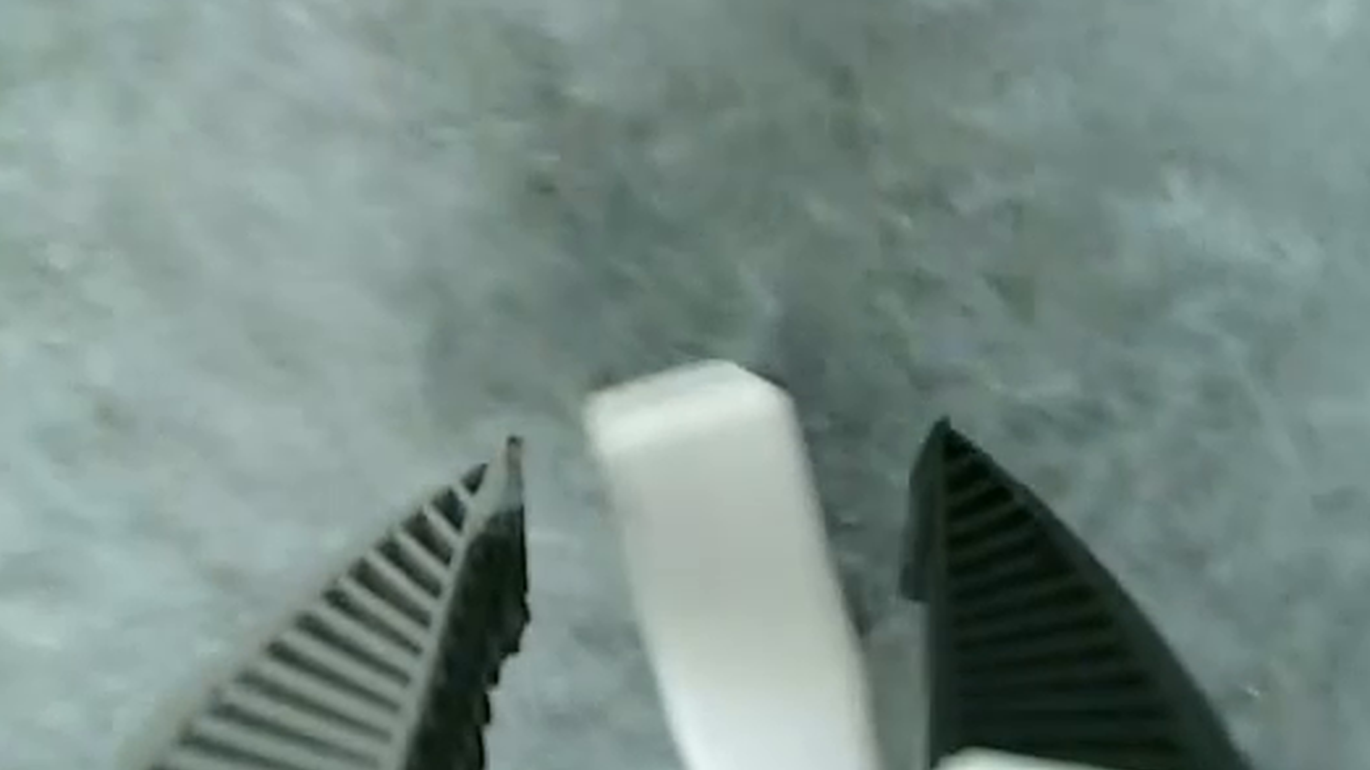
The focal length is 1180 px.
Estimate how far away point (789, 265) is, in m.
0.155
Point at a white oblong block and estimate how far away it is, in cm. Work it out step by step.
Pixel: (734, 616)
Edges: (643, 645), (842, 589)
Apparent size = √((842 - 643)² + (645 - 589)²) = 207 px
Physical size ≈ 2.3 cm
Depth = focal length · physical size / apparent size = 1180 · 2.3 / 207 = 13.1 cm
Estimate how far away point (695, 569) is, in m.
0.128
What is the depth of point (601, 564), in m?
0.156
